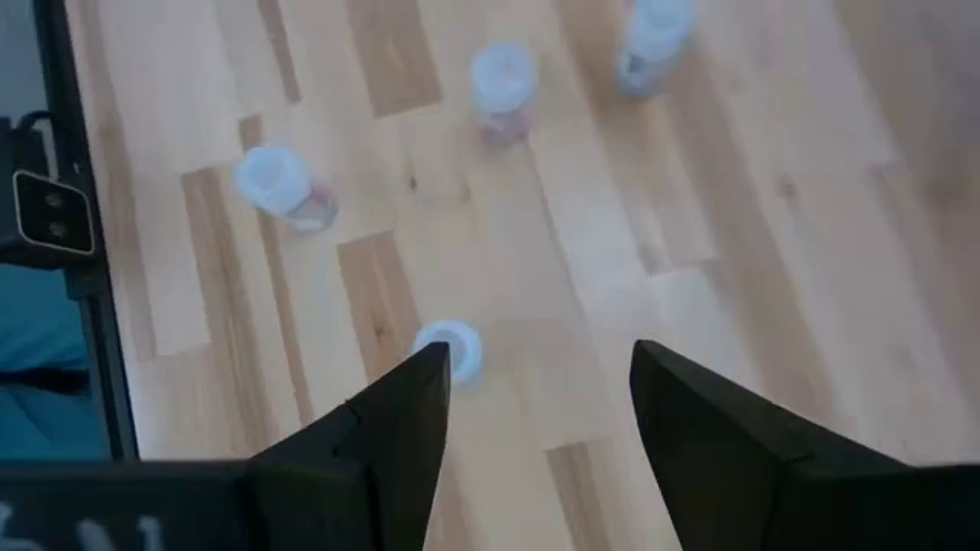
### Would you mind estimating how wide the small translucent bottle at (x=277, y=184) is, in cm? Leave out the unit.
3.1

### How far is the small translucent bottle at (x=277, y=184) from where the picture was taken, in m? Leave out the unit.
0.256

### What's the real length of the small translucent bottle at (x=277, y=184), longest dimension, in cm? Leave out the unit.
6.4

